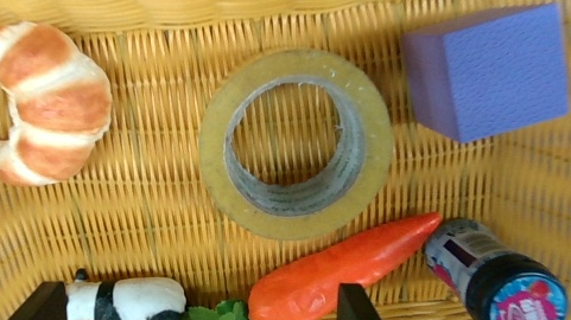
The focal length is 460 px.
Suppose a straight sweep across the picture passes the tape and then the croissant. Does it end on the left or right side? Left.
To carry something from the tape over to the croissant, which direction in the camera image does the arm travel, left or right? Left.
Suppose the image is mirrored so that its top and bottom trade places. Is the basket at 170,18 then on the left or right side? Left.
